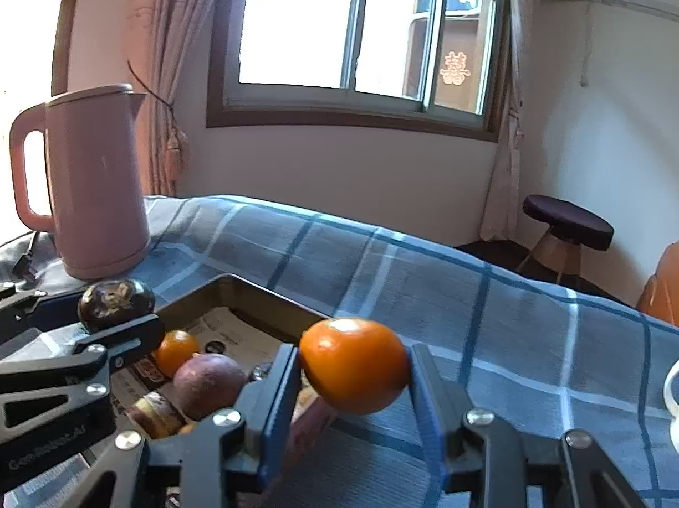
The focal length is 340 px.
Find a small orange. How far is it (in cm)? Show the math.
Location: (356, 362)
Opposite edges: (304, 372), (407, 359)
Span in the image = √((407 − 304)² + (372 − 359)²) = 104 px
True span ≈ 3.5 cm
Distance from the camera = focal length × true span / span in the image = 340 × 3.5 / 104 = 11.4 cm
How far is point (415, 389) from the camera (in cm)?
10.1
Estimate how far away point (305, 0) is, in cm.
104.7
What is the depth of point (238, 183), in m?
1.176
